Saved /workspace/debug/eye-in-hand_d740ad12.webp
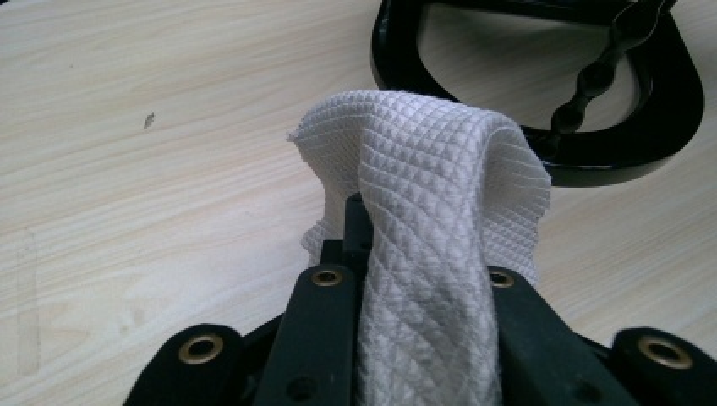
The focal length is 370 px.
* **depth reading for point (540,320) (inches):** 2.7
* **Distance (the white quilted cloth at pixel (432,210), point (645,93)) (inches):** 12.2
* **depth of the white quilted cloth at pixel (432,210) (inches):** 3.0
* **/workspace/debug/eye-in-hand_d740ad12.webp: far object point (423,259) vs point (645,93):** point (645,93)
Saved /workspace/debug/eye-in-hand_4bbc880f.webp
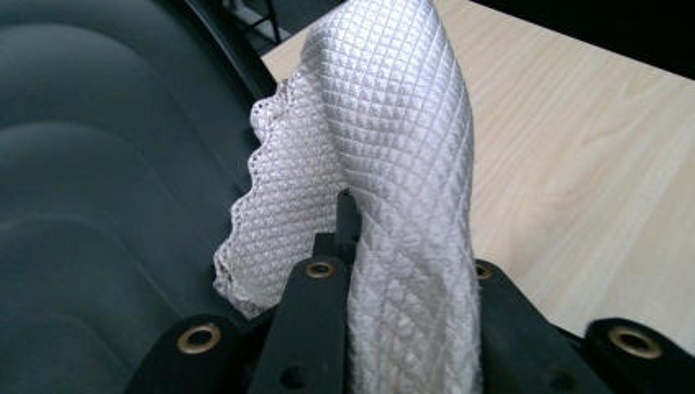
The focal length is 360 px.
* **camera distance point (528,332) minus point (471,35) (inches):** -14.1
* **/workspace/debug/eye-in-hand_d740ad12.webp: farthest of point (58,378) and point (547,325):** point (58,378)
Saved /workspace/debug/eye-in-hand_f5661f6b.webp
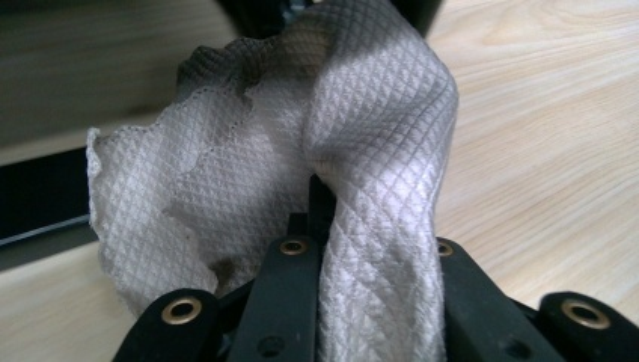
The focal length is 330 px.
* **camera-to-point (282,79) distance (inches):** 4.2
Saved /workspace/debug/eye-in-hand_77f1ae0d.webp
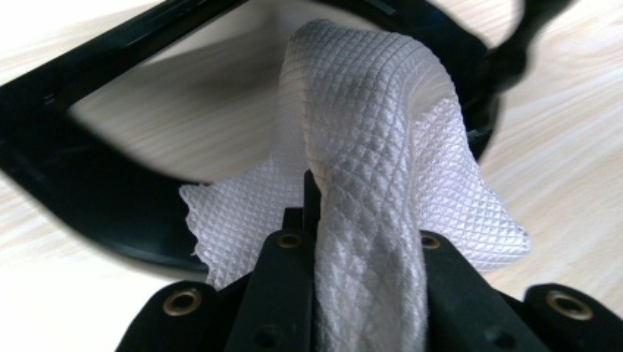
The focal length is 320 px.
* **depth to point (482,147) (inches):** 6.4
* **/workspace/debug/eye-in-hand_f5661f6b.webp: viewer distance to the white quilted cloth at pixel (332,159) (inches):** 3.1
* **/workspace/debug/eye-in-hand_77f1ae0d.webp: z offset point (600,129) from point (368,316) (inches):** 4.2
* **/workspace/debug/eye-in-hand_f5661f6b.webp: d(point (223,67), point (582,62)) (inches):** 8.3
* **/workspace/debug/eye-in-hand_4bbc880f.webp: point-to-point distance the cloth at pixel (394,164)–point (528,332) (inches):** 1.6
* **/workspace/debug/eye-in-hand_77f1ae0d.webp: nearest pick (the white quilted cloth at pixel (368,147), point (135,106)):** white quilted cloth at pixel (368,147)
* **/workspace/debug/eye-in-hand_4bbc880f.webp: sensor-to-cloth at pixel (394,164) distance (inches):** 2.9
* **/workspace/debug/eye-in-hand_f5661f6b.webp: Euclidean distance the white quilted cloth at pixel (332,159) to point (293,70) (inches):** 1.6
